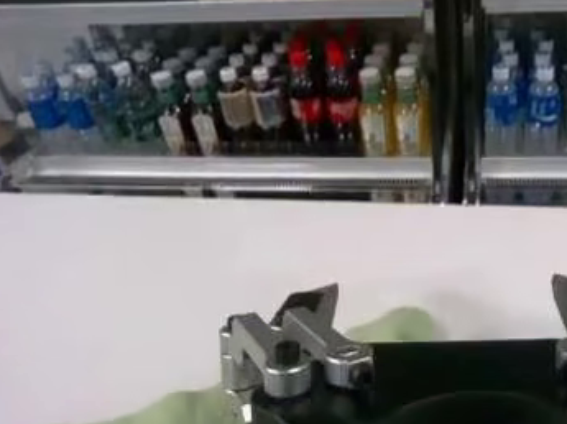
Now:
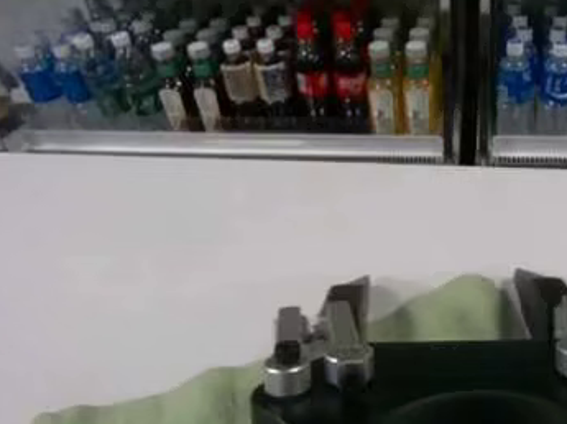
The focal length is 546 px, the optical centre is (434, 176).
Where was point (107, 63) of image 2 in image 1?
[109, 91]
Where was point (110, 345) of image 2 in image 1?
[89, 370]
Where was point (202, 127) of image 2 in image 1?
[200, 151]
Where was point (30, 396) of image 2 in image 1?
[16, 417]
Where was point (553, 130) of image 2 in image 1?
[539, 151]
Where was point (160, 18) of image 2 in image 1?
[160, 47]
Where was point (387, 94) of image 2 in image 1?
[378, 118]
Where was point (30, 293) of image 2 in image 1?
[20, 323]
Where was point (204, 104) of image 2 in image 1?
[202, 129]
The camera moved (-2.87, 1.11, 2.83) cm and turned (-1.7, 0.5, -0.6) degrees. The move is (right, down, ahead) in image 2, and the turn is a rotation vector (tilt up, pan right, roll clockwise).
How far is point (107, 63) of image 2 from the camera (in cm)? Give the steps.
In image 1: (109, 91)
Lens distortion: small
With the camera's turn undone = (109, 91) rotated by (1.7, -0.5, 0.6) degrees = (102, 70)
Shift in y = 70 - 63 = 7 px, too small to triangulate
Depth by eye ≈ 108.9 cm
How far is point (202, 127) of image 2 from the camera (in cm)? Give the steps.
In image 1: (200, 151)
Lens distortion: small
With the camera's turn undone = (200, 151) rotated by (1.7, -0.5, 0.6) degrees = (194, 132)
Shift in x = 194 - 202 = -8 px, too small to triangulate
Depth by eye ≈ 114.1 cm
